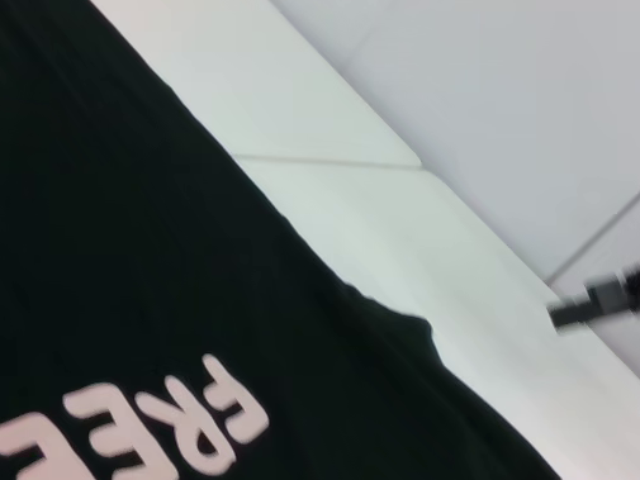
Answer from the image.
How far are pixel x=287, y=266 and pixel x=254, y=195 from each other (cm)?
7.4
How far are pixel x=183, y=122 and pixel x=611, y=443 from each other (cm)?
44.5
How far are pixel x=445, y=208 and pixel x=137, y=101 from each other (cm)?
42.8
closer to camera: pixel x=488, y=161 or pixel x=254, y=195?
pixel x=254, y=195
